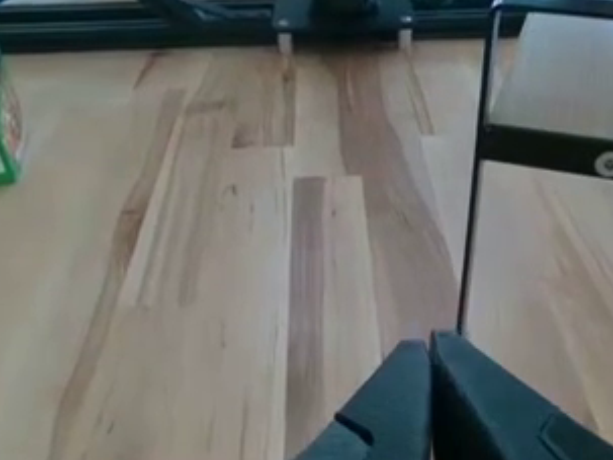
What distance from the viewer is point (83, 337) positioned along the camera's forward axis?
327 mm

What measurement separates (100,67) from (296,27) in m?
0.172

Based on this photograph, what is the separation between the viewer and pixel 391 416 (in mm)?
72

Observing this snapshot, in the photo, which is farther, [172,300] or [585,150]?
[172,300]

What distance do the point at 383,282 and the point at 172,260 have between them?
117 mm

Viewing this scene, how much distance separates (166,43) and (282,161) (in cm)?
22.9

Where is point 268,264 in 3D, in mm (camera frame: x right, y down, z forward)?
(-20, 19, 363)

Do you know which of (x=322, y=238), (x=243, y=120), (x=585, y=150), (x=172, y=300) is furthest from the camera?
(x=243, y=120)

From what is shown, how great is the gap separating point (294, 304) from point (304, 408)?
6.5 centimetres

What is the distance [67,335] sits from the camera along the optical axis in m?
0.329

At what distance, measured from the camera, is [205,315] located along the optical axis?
0.334 m

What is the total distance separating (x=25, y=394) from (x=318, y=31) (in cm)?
38.9

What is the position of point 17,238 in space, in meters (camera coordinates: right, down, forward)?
(-0.165, 0.005, 0.395)

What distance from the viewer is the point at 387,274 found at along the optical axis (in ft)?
1.144

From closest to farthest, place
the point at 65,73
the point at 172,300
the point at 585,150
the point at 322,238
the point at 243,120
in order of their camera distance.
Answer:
the point at 585,150, the point at 172,300, the point at 322,238, the point at 243,120, the point at 65,73

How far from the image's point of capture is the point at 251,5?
62.3 cm

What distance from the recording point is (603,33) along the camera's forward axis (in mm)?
221

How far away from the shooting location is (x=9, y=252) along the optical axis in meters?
0.385

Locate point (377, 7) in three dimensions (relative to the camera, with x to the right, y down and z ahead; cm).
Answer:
(6.4, -19.7, 58.5)

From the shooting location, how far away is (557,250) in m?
0.355

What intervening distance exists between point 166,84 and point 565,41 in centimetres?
39.3

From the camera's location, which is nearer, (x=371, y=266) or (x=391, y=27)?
(x=371, y=266)

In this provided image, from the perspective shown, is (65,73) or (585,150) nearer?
(585,150)
